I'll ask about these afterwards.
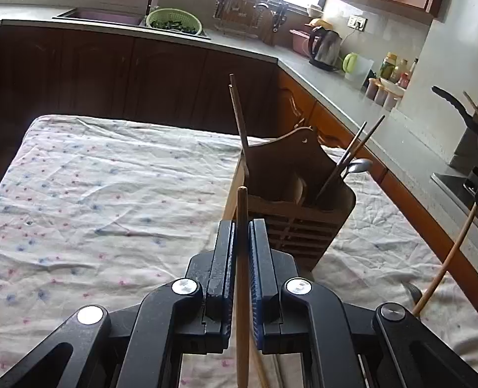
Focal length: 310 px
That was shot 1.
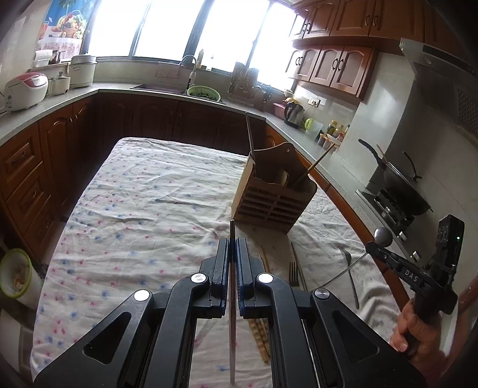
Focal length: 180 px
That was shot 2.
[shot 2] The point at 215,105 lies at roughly 51.6 inches from the camera.
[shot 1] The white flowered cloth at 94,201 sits 16.6 inches from the camera.
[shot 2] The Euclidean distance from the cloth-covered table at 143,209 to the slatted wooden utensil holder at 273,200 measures 10.4 inches.
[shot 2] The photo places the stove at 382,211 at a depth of 24.5 inches.
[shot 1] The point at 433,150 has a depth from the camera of 36.6 inches.
